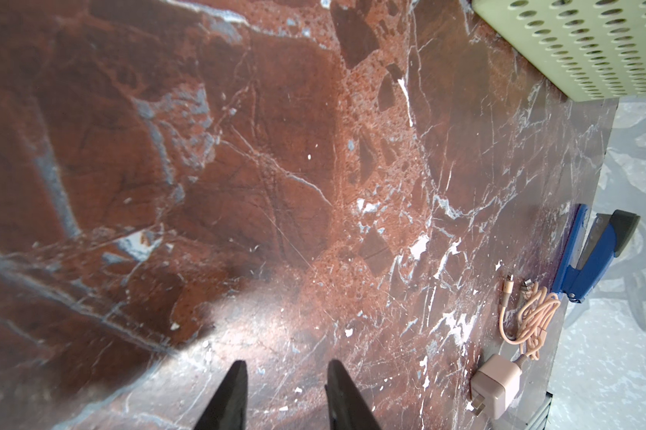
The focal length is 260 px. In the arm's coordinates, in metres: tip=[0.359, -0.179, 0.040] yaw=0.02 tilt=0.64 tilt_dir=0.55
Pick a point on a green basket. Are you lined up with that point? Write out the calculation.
Green basket: pixel (589, 42)
Going straight down, the gripper lands at: (250, 337)
Offset right in the image: about 0.256 m
Offset up in the image: about 0.164 m
Image right, in the arm's axes = (cos(yaw), sin(yaw)) = (cos(0.02), sin(0.02)) = (1.000, 0.020)
Image up, in the arm's axes = (-sin(yaw), cos(yaw)) = (-0.020, 1.000)
Move = offset right * image right + offset up * image up = 0.256 * (1.000, 0.020) + 0.164 * (-0.020, 1.000) = (0.253, 0.169) m
Goal = tip + move = (0.359, -0.179) + (0.253, 0.169) = (0.612, -0.010) m
Length of the move = sqrt(0.253^2 + 0.169^2) = 0.304 m
Lined up (within 0.02 m)? 0.304 >= 0.02, so no
